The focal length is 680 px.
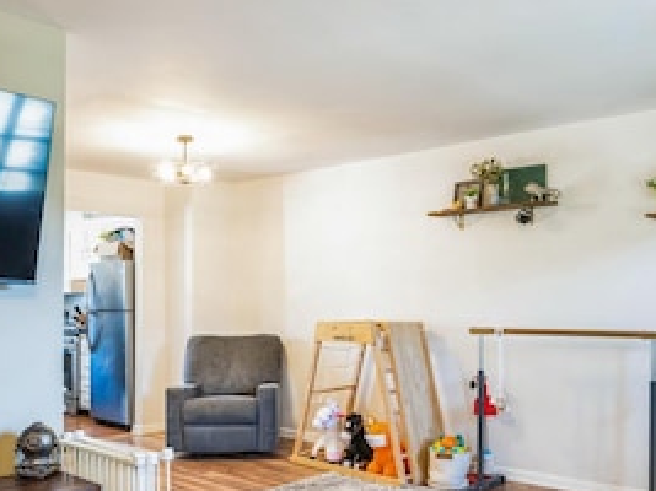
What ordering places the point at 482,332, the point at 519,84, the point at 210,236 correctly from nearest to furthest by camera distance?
the point at 519,84, the point at 482,332, the point at 210,236

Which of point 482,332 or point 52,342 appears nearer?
point 52,342

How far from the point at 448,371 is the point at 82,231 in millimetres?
4655

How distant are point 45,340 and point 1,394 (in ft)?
0.87

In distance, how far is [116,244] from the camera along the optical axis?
6.79 m

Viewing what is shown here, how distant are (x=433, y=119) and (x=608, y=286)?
4.91ft

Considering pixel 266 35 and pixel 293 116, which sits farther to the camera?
pixel 293 116

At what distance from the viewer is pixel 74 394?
7.16m

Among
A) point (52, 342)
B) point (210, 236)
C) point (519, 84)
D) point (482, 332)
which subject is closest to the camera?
point (52, 342)

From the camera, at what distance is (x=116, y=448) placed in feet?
7.67

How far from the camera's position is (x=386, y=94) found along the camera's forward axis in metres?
3.82

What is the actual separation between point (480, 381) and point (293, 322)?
2014 millimetres

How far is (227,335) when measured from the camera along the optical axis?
618 centimetres

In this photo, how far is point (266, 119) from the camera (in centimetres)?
424

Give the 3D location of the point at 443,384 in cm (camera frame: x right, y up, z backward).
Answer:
(84, -103, -494)

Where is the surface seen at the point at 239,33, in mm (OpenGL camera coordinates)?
(-374, 877, -2945)

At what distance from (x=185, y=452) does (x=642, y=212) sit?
372 centimetres

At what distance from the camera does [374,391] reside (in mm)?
5269

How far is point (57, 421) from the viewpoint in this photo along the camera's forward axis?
8.93 feet

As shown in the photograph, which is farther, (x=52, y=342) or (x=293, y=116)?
(x=293, y=116)

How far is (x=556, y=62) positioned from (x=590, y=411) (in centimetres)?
218

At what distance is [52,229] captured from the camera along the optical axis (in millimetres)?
2747

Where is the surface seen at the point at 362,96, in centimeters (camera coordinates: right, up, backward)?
(19, 80, -386)
